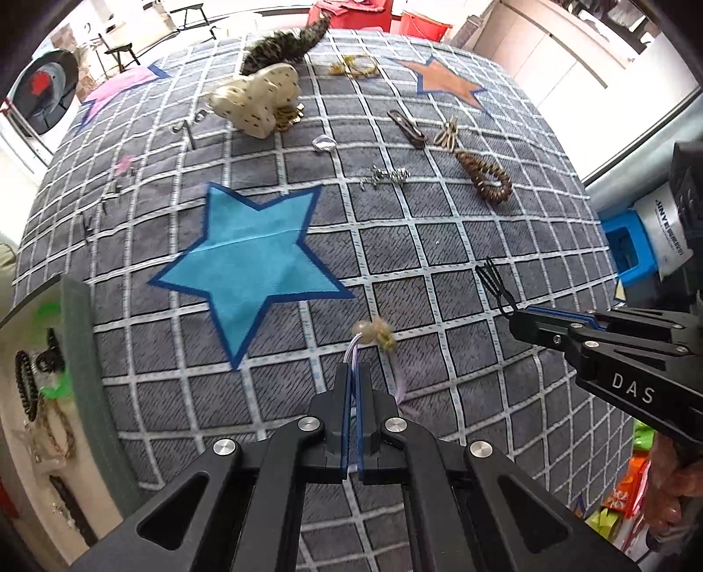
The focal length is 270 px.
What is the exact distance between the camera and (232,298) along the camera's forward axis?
0.521 ft

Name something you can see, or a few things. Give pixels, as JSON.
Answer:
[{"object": "jewelry box", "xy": [48, 396]}]

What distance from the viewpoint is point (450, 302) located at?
0.18 meters

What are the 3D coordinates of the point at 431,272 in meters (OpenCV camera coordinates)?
(0.054, -0.020, 0.186)

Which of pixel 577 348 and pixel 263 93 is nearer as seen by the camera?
pixel 577 348

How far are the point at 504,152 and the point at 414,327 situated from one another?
0.24m

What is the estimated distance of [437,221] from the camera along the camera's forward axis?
0.20 meters

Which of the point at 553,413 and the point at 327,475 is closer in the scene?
the point at 327,475

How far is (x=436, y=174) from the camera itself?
0.21 metres

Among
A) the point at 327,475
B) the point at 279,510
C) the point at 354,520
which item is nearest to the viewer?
the point at 279,510

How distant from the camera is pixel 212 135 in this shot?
183 mm

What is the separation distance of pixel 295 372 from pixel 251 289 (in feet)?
0.19

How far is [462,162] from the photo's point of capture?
200 mm

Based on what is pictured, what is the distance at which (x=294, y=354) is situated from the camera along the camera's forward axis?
6.21 inches

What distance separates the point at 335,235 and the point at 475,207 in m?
0.13

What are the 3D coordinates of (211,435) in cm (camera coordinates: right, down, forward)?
(-8.9, 8.4, 13.7)

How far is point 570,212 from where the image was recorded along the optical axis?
9.57 inches

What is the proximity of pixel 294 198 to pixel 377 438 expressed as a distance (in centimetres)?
16.5
